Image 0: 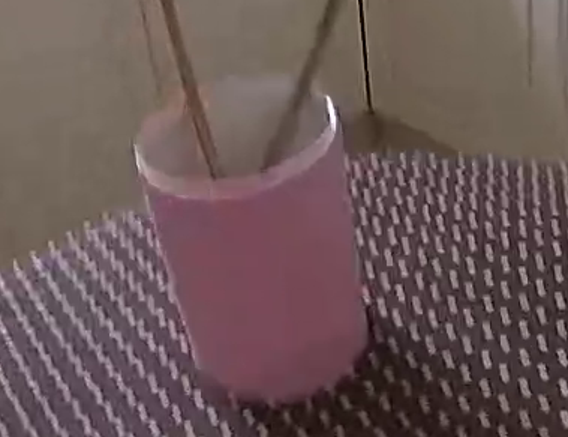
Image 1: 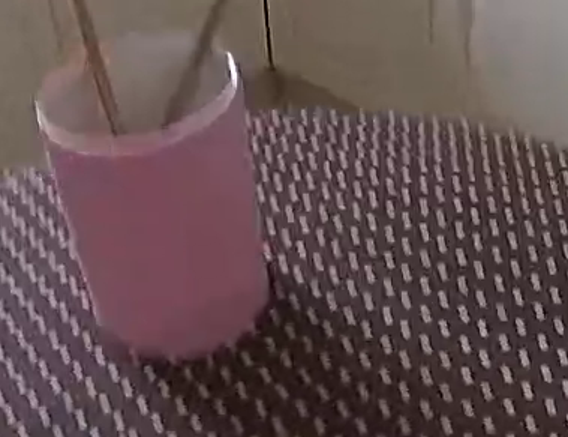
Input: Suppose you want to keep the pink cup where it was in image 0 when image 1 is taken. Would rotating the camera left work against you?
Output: No
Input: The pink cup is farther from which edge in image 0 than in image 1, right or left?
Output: Left
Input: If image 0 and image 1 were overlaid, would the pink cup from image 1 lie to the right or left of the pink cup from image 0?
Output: Left
